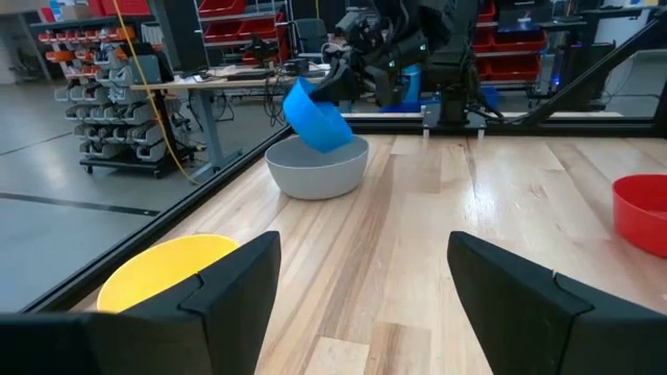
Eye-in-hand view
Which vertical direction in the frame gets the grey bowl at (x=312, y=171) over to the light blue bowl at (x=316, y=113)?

up

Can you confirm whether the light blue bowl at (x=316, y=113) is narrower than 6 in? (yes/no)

yes

